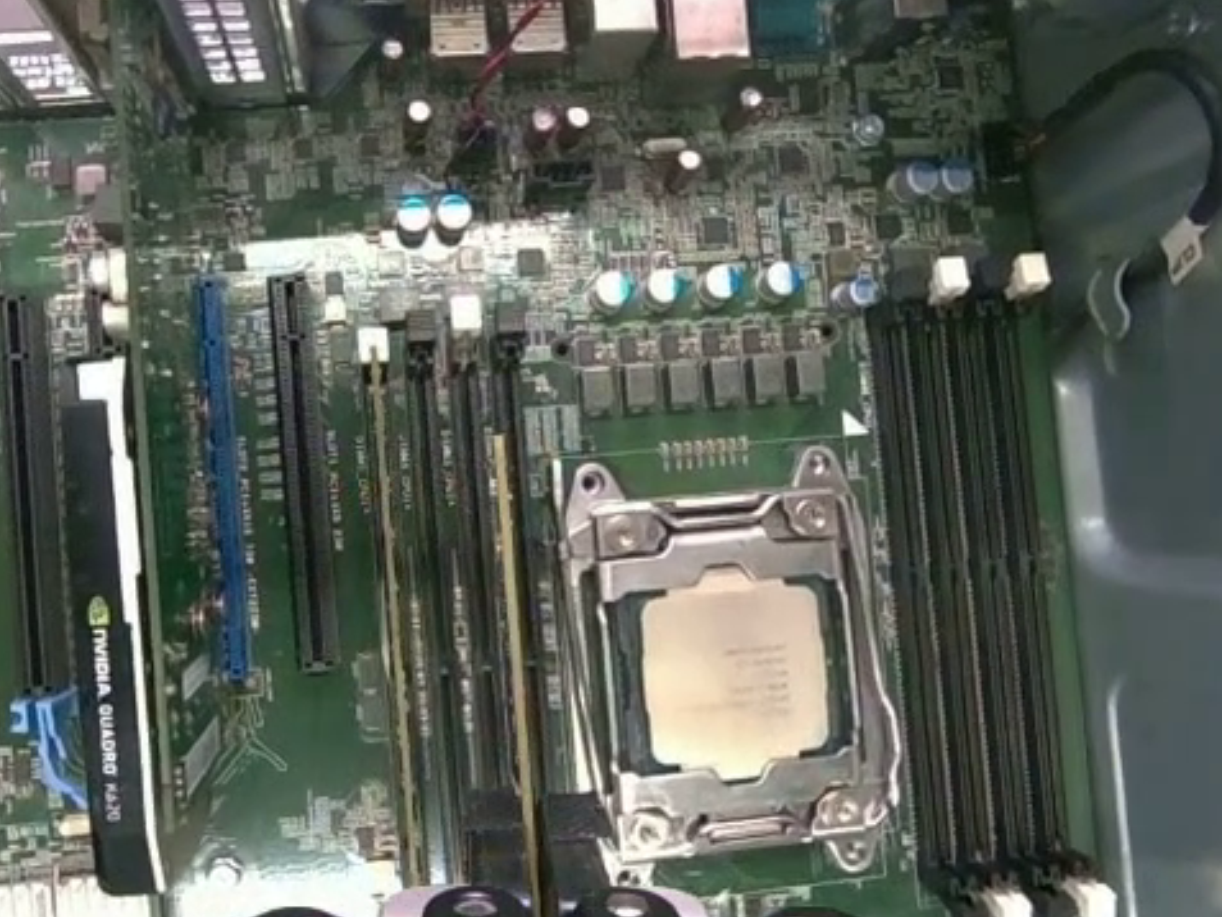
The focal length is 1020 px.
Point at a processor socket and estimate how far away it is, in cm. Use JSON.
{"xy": [733, 680], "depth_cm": 23.6}
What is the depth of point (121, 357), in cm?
17.4
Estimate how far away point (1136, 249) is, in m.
0.225
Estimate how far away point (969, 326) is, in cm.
24.7
